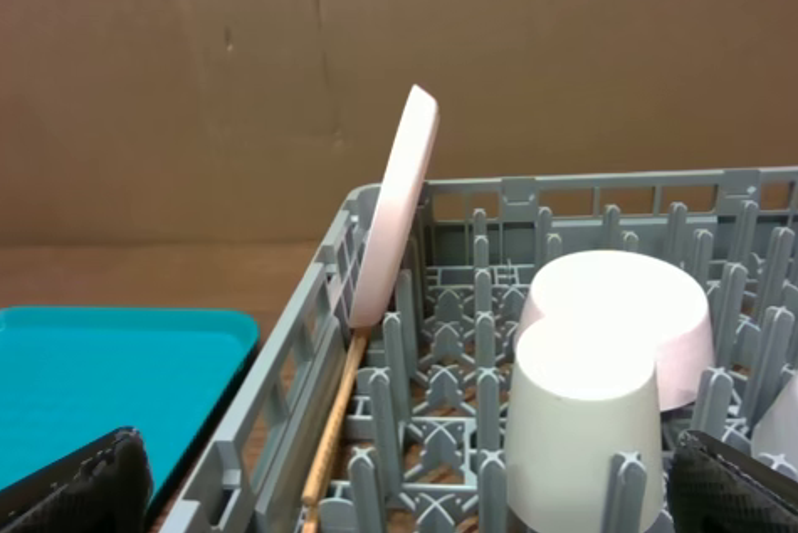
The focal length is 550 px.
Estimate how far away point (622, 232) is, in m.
0.494
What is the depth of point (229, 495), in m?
0.225
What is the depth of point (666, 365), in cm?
28.3
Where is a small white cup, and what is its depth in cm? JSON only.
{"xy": [585, 392], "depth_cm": 21.6}
